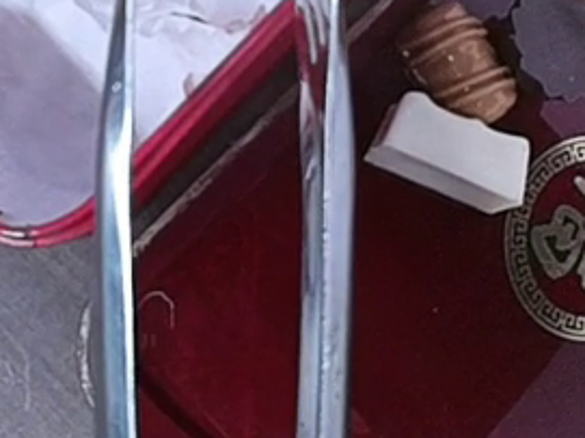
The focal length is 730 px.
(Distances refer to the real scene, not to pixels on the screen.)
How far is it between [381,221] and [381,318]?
0.079 feet

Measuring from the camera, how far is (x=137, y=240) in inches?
6.12

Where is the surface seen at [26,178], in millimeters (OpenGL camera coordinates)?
(-56, 8, -147)

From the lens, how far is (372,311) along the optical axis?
0.182m

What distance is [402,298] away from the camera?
0.600ft

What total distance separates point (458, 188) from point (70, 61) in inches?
3.73

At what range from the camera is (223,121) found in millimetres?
152

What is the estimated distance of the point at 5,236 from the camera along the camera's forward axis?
12.1 cm

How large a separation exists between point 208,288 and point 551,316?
0.091 metres

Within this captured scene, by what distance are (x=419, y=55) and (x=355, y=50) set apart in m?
0.017

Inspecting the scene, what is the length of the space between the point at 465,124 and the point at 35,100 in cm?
9.9

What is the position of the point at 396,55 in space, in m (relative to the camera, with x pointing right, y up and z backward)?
(0.026, 0.040, -0.179)

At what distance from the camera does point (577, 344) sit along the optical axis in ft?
0.622

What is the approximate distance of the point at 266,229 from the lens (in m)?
0.178

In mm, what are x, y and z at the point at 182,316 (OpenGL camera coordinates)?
(-26, -24, -176)

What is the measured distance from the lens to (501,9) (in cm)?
18.3

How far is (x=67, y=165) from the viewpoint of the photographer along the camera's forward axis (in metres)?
0.154
